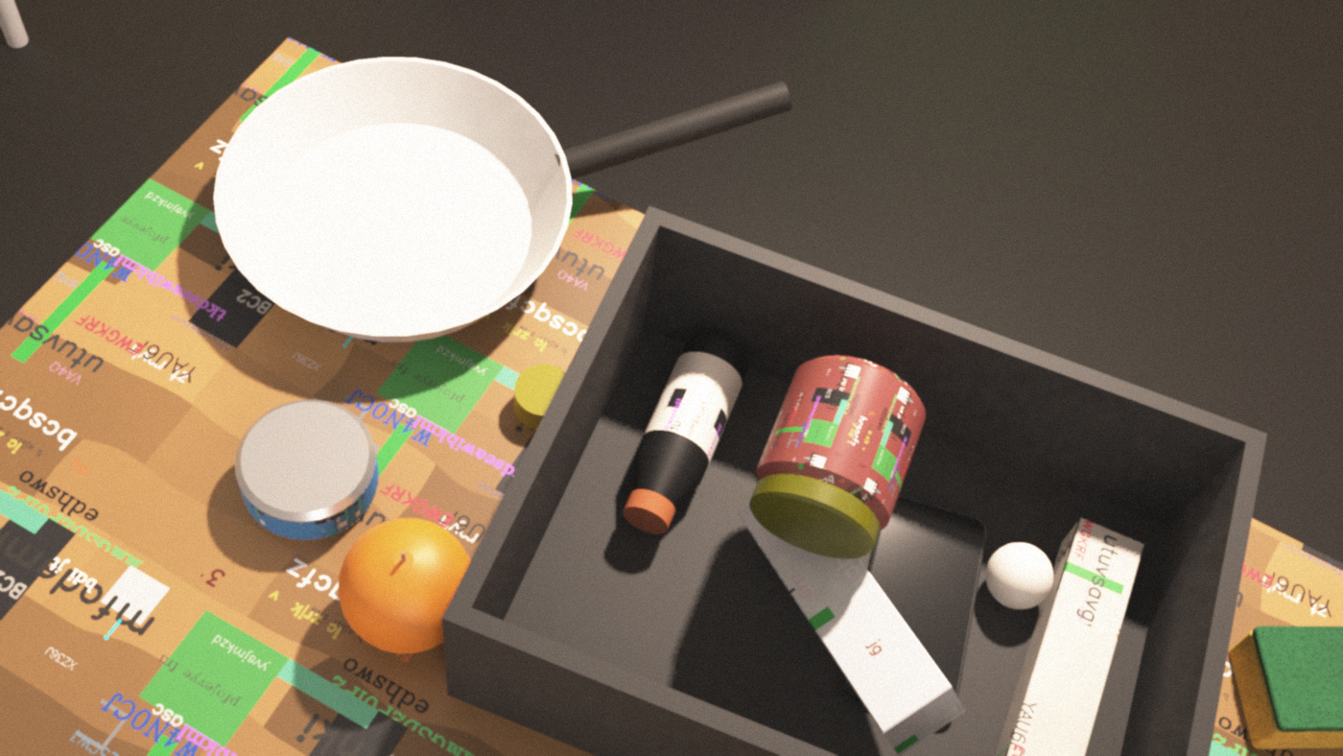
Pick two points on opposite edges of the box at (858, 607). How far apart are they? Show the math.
Actual size ≈ 4.5 cm
Edge pixels: (817, 635), (882, 592)
Apparent size = √((882 - 817)² + (635 - 592)²) = 78 px
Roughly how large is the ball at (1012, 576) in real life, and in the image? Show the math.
Actual size ≈ 4.0 cm
Edge pixels: (986, 576), (1052, 576)
Apparent size = 1052 - 986 = 66 px
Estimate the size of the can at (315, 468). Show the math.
Actual size ≈ 8.3 cm
Edge pixels: (237, 481), (376, 458)
Apparent size = √((376 - 237)² + (481 - 458)²) = 141 px
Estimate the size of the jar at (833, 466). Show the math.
Actual size ≈ 11.7 cm
Edge pixels: (802, 549), (872, 363)
Apparent size = √((872 - 802)² + (549 - 363)²) = 199 px
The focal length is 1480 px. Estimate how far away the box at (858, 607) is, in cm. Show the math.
Depth = focal length × actual size / apparent size = 1480 × 4.5 / 78 = 85.4 cm
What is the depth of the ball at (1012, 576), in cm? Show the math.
Depth = focal length × actual size / apparent size = 1480 × 4.0 / 66 = 89.7 cm
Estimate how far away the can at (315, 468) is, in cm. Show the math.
Depth = focal length × actual size / apparent size = 1480 × 8.3 / 141 = 87.1 cm
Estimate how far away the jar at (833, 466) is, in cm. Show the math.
Depth = focal length × actual size / apparent size = 1480 × 11.7 / 199 = 87.0 cm
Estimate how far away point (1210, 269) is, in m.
2.075
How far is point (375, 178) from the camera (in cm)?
106.1
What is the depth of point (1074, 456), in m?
0.957
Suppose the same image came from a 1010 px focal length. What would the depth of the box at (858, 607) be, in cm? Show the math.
Depth = focal length × actual size / apparent size = 1010 × 4.5 / 78 = 58.3 cm
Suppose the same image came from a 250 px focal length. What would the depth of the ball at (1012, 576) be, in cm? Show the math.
Depth = focal length × actual size / apparent size = 250 × 4.0 / 66 = 15.2 cm
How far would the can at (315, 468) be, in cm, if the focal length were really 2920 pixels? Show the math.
Depth = focal length × actual size / apparent size = 2920 × 8.3 / 141 = 171.9 cm
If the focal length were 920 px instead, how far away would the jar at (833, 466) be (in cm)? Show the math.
Depth = focal length × actual size / apparent size = 920 × 11.7 / 199 = 54.1 cm
